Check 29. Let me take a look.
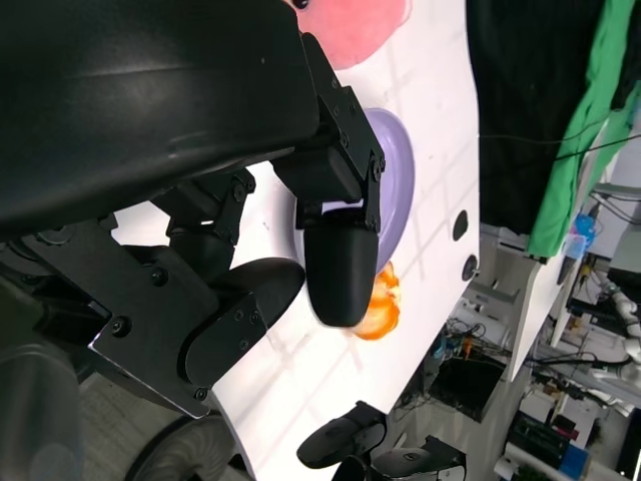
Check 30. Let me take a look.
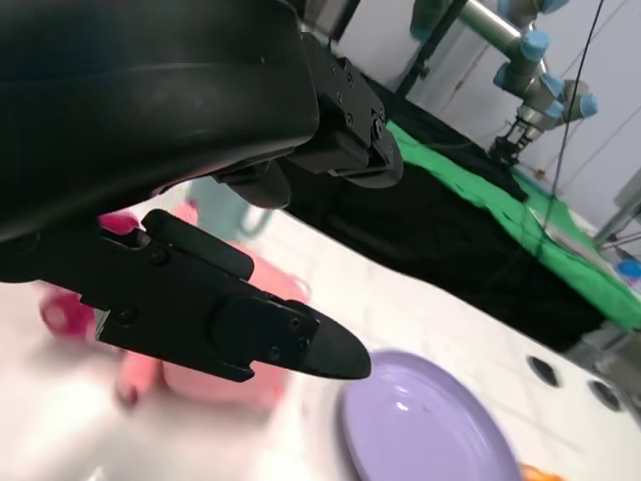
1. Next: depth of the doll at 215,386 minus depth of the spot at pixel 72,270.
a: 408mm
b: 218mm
b: 218mm
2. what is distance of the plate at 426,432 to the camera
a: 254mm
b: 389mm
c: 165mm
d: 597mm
b: 389mm
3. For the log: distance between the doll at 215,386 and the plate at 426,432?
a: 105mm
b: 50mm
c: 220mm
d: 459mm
c: 220mm
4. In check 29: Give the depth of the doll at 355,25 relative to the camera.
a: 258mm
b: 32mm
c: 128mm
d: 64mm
a: 258mm
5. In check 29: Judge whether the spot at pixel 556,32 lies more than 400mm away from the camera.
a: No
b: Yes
b: Yes
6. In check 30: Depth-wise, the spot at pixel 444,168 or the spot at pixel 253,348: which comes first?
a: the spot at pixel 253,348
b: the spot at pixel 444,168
a: the spot at pixel 253,348
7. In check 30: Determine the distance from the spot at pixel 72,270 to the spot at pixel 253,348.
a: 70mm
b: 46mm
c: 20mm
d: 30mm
b: 46mm
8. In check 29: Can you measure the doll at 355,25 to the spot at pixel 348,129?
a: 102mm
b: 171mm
b: 171mm
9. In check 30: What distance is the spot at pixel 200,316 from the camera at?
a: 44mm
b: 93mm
b: 93mm
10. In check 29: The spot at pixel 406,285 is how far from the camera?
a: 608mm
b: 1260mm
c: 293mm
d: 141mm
a: 608mm
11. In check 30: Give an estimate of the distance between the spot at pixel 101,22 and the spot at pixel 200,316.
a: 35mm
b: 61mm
b: 61mm
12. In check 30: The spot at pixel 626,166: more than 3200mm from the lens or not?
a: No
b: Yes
a: No
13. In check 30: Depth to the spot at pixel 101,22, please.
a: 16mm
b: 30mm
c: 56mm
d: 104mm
c: 56mm
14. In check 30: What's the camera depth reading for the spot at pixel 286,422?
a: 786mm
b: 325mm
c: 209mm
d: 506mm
b: 325mm
